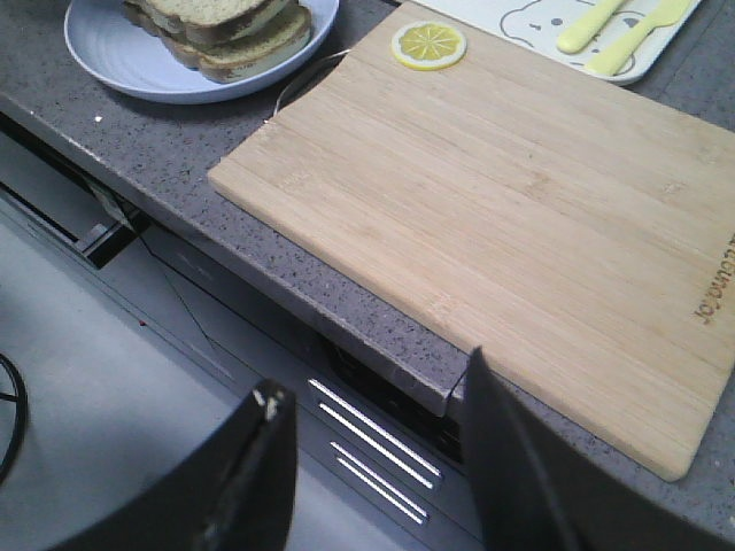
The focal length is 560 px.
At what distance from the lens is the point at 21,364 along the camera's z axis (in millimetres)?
1245

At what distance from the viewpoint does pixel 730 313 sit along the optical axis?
313 millimetres

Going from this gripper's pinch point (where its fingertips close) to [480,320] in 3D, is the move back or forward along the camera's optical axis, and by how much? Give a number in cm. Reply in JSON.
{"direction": "forward", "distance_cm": 20.2}

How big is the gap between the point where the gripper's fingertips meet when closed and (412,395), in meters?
0.229

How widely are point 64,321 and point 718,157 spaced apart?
4.300ft

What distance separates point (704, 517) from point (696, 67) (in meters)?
0.342

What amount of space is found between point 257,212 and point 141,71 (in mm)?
189

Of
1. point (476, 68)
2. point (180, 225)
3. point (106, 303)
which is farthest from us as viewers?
point (106, 303)

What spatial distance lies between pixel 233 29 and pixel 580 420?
35.5 cm

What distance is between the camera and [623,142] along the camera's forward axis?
0.386 m

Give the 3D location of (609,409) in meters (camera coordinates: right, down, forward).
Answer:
(0.124, 0.075, 0.289)

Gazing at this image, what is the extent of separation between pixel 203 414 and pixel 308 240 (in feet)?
3.004

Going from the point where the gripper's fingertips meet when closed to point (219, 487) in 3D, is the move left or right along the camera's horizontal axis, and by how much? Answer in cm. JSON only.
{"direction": "left", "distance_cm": 2.2}

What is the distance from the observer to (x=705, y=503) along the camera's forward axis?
0.908ft

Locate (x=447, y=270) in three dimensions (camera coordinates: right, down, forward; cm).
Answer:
(5.0, 0.5, 33.7)

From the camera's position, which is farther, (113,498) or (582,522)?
(113,498)

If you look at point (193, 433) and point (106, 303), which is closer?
point (193, 433)

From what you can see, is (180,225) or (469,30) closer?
(180,225)

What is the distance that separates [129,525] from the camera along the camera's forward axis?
0.067m

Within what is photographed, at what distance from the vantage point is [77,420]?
1.171 metres

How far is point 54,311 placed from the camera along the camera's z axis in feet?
4.295

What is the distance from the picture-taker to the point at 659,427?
283 mm

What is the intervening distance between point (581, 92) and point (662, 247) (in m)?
0.138

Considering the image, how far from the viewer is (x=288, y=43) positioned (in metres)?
0.449

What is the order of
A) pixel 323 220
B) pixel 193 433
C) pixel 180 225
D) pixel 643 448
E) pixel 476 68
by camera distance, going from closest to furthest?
pixel 643 448, pixel 323 220, pixel 180 225, pixel 476 68, pixel 193 433

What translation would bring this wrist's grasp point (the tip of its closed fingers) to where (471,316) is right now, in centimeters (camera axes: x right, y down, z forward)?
(5.8, -0.1, 20.4)

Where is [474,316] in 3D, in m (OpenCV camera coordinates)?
(0.063, 0.031, 0.320)
